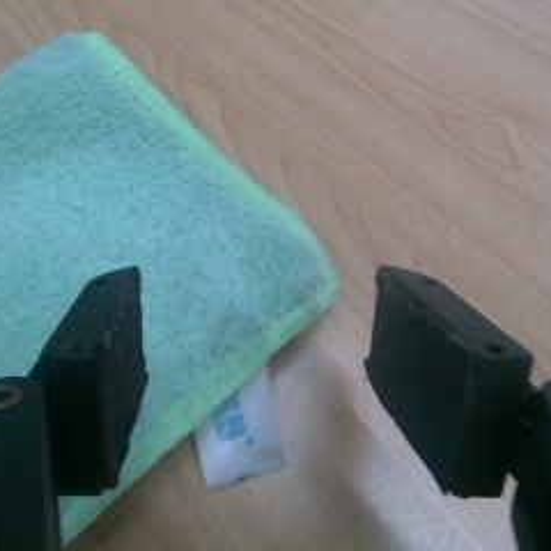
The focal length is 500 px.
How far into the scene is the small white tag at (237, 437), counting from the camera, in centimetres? approx. 12.1 centimetres
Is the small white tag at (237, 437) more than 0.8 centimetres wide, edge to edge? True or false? true
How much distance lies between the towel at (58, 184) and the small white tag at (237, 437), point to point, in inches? approx. 3.5 inches
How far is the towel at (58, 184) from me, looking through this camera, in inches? approx. 5.8 inches
